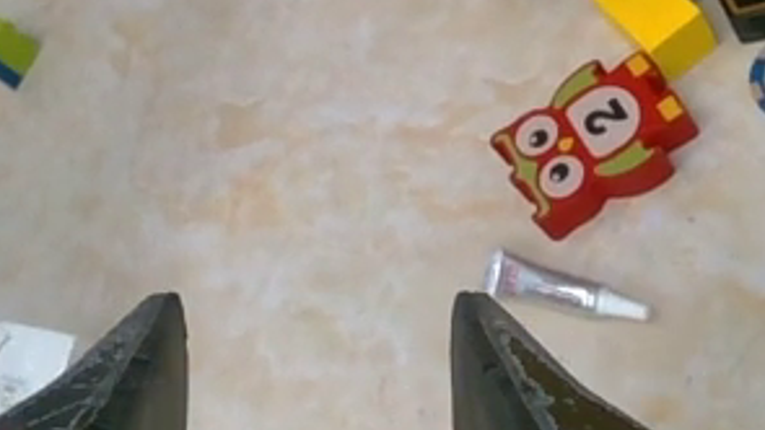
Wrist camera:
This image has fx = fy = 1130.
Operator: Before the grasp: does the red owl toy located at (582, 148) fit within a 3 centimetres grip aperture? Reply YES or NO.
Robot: NO.
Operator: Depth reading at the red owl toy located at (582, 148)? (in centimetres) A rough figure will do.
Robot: About 43 centimetres.
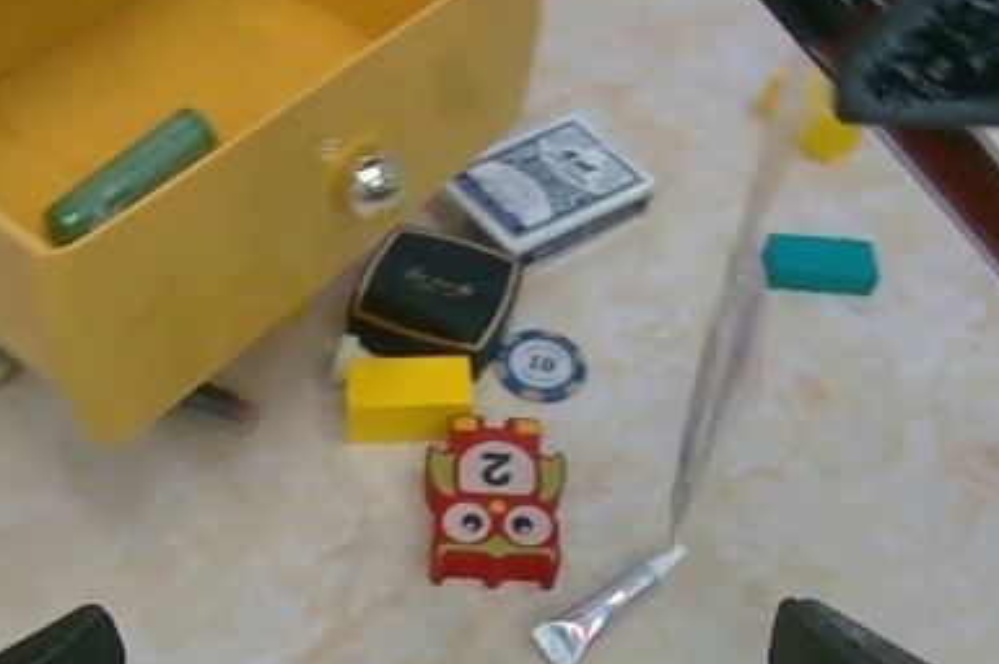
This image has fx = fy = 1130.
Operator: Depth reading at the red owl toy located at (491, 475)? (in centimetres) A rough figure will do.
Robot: About 44 centimetres.
